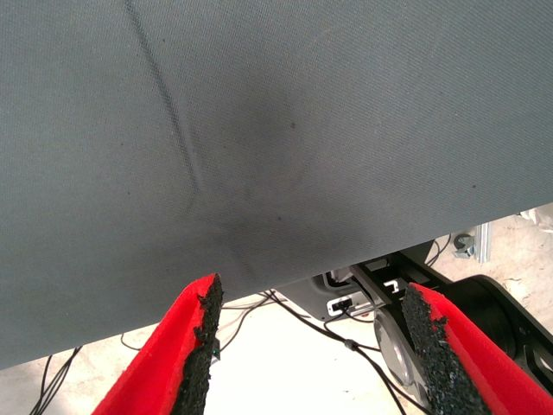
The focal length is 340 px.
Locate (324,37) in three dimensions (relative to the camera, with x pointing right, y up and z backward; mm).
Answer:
(17, 71, -138)

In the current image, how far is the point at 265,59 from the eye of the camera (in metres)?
0.14

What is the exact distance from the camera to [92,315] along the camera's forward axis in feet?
0.57

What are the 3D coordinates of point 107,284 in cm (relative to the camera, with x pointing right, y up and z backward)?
(-8.8, -3.7, -16.8)

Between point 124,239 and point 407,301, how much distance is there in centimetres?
12.8

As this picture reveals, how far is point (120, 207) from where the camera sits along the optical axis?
0.15 m

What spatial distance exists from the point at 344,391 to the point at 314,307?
0.94m

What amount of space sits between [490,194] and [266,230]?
5.06 inches

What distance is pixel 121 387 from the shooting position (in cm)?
6.1

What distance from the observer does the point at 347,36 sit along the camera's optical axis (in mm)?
139

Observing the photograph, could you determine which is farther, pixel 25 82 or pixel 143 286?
pixel 143 286

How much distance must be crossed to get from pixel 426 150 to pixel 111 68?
147mm

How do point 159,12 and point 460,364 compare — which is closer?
point 460,364

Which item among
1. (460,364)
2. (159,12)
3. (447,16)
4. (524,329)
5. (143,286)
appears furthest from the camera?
(524,329)

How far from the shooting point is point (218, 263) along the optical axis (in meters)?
0.17

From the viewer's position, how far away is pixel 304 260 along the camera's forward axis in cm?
18.4

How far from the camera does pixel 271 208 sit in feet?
0.55

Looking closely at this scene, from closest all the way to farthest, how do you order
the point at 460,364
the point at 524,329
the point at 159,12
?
the point at 460,364 < the point at 159,12 < the point at 524,329

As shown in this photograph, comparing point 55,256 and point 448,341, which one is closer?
point 448,341

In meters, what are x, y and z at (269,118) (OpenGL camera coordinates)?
(-0.006, 0.041, -0.148)

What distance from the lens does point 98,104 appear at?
13.3 centimetres

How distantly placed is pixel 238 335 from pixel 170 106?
1351mm
